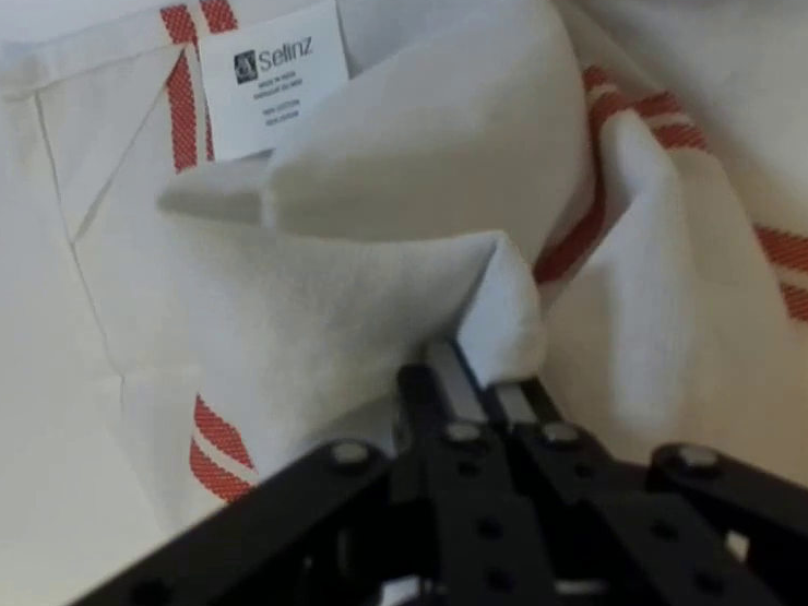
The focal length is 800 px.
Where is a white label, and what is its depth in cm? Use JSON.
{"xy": [273, 78], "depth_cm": 26.7}
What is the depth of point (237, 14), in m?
0.264
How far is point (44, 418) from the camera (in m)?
0.339
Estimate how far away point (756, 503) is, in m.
0.112
